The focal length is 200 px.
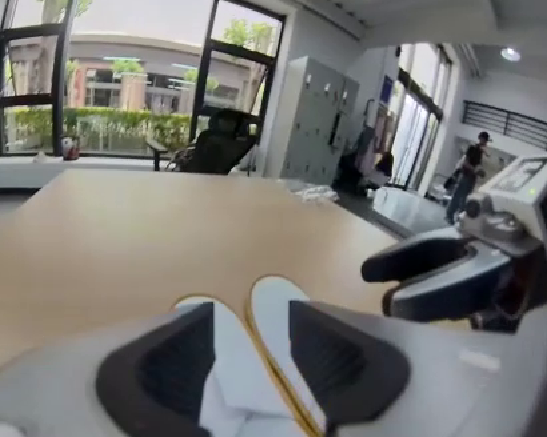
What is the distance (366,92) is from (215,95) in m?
2.382

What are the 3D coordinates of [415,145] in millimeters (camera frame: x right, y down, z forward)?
(3750, -1801, 4553)

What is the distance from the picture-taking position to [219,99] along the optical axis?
7.198ft

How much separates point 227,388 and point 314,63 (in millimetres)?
2499

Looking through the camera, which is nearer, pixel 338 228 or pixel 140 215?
pixel 140 215

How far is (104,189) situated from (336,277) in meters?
0.616

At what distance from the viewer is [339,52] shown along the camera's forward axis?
226.6 centimetres

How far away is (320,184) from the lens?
2651mm

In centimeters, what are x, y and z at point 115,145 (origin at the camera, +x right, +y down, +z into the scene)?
(-190.6, -87.5, 186.9)

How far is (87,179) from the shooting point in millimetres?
457

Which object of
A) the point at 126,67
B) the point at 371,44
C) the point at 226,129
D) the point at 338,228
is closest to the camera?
the point at 338,228

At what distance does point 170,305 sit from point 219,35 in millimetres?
2823

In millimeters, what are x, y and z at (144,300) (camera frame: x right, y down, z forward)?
(-162, 110, 216)

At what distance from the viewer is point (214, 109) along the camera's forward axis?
2.194 metres

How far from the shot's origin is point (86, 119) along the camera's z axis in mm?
1524

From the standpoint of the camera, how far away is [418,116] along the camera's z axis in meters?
4.107

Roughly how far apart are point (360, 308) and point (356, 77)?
3.426m

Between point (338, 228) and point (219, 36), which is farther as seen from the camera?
point (219, 36)

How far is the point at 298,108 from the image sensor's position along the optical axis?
1.979m

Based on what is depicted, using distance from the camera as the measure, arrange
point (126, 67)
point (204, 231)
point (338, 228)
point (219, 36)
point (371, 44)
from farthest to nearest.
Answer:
point (371, 44)
point (219, 36)
point (126, 67)
point (338, 228)
point (204, 231)

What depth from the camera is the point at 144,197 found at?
18.01 inches

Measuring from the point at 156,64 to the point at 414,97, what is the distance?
516.2cm
